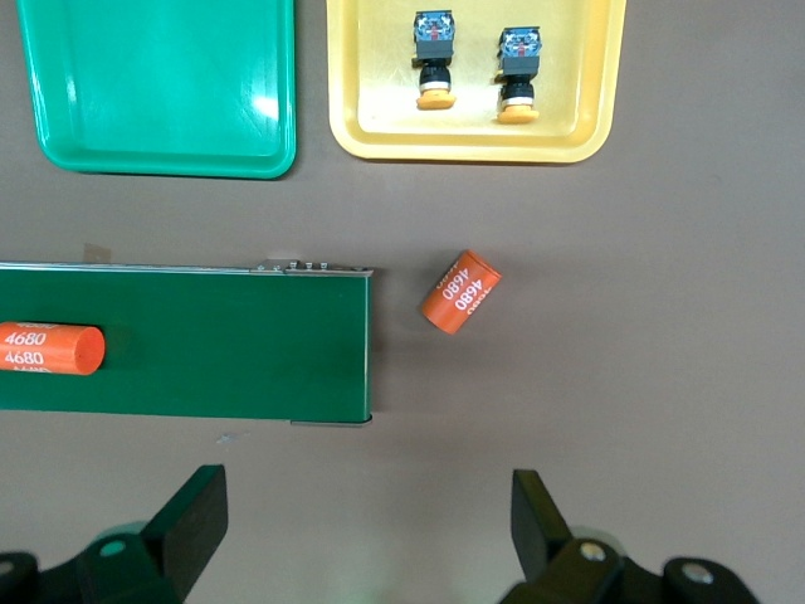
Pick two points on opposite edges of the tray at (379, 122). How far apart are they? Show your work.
True size ≈ 26.5 cm
Edge pixels: (330, 81), (615, 81)
Size in the image = 615 − 330 = 285 px
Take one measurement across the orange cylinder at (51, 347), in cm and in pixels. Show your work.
True size ≈ 4.3 cm
Edge pixels: (50, 371), (53, 325)
Size in the image = √((53 − 50)² + (371 − 325)²) = 46 px
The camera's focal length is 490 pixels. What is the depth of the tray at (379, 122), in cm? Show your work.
Depth = focal length × true size ÷ size in the image = 490 × 26.5 ÷ 285 = 45.6 cm
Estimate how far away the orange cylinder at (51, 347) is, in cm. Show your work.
Depth = focal length × true size ÷ size in the image = 490 × 4.3 ÷ 46 = 45.8 cm
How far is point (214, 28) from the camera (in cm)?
46.3
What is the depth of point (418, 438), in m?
0.571
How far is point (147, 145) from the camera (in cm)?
49.2
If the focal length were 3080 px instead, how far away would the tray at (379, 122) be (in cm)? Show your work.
Depth = focal length × true size ÷ size in the image = 3080 × 26.5 ÷ 285 = 286.4 cm
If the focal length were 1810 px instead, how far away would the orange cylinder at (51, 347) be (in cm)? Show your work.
Depth = focal length × true size ÷ size in the image = 1810 × 4.3 ÷ 46 = 169.2 cm
